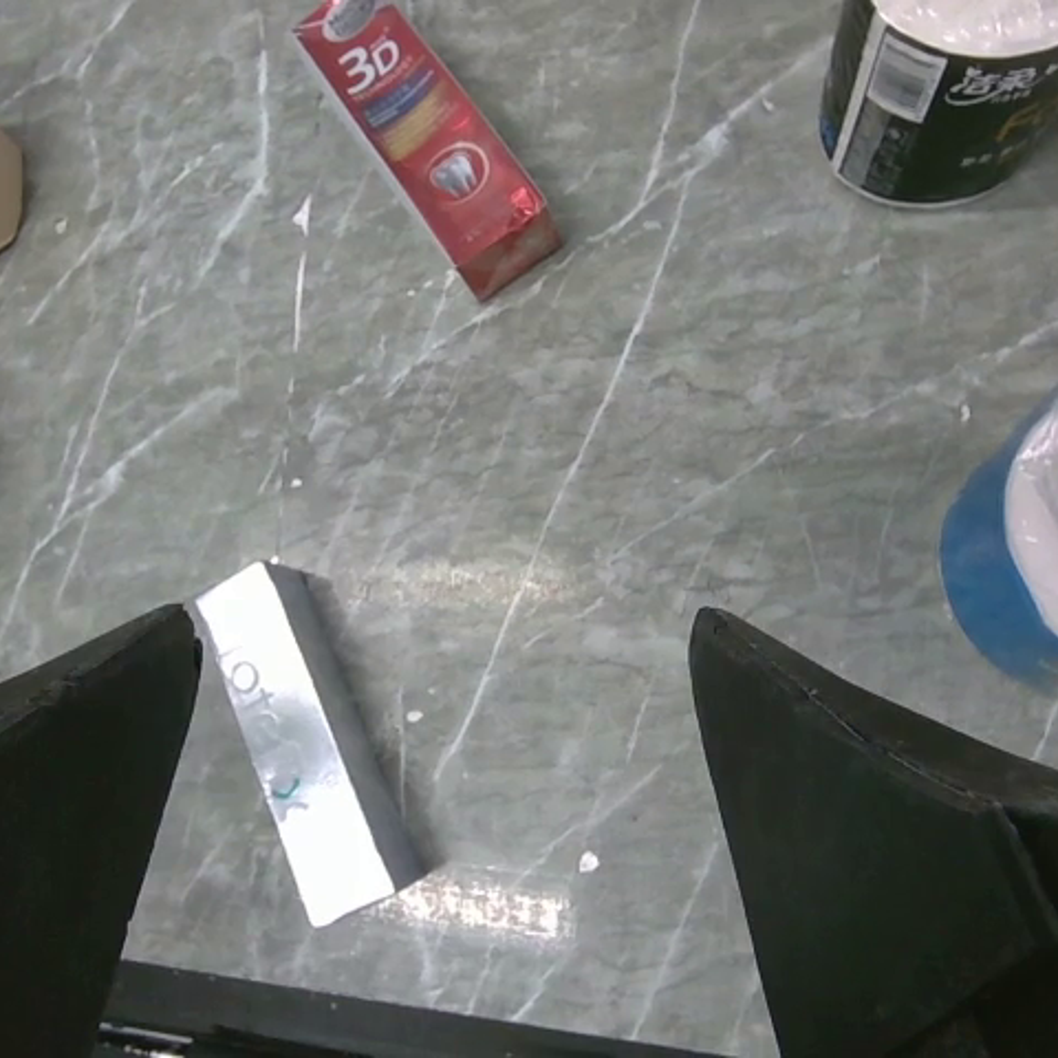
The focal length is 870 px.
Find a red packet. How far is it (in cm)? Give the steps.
Pixel: (466, 186)
Edge pixels: (383, 167), (473, 102)
Span in the image = sqrt((473 - 383)^2 + (167 - 102)^2) = 111 px
Physical span: about 5.6 cm
Distance = focal length * physical span / span in the image = 870 * 5.6 / 111 = 43.9 cm
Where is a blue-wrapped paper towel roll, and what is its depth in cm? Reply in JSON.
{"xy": [1050, 563], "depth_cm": 27.0}
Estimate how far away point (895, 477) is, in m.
0.388
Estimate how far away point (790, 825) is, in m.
0.103
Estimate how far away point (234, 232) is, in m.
0.519
